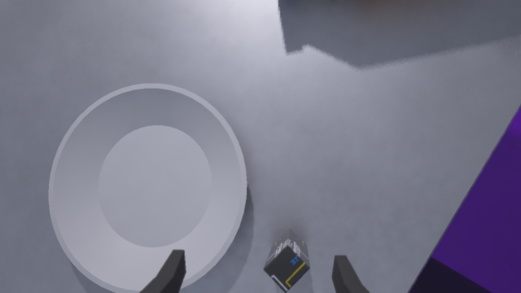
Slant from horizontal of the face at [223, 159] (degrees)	30
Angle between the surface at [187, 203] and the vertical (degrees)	90
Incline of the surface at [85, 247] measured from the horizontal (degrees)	30
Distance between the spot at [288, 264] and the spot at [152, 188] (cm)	13
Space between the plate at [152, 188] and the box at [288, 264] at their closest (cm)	3
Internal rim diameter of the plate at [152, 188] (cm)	15
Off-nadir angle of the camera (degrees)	10
